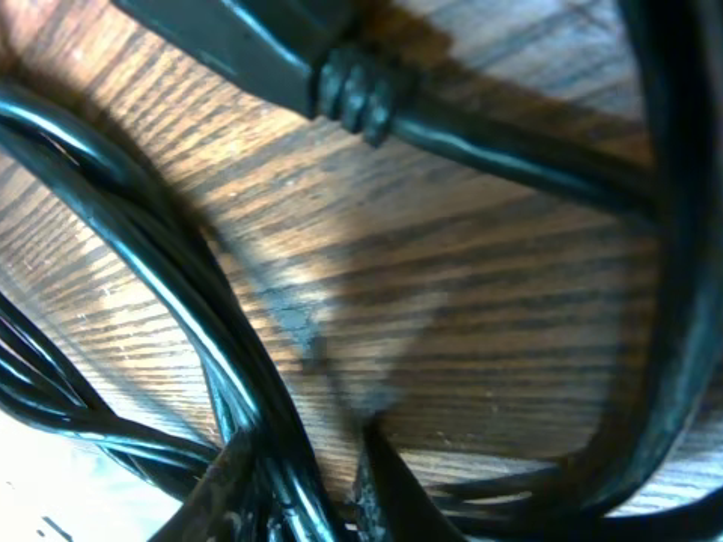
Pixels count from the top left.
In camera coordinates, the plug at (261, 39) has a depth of 1.8 inches.
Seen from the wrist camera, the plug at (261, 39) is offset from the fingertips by 0.2 inches left.
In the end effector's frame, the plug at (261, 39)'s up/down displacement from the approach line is 2.8 inches up.
